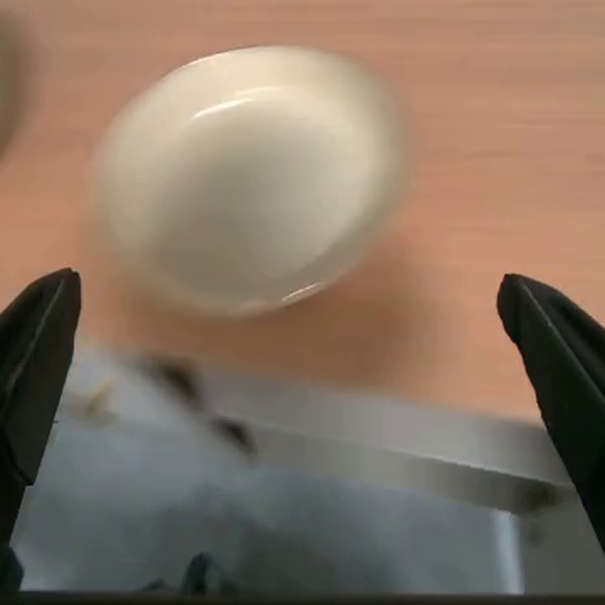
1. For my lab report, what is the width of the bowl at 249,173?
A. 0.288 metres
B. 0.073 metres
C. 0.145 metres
C
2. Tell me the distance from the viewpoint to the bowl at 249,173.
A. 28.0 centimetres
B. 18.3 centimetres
A
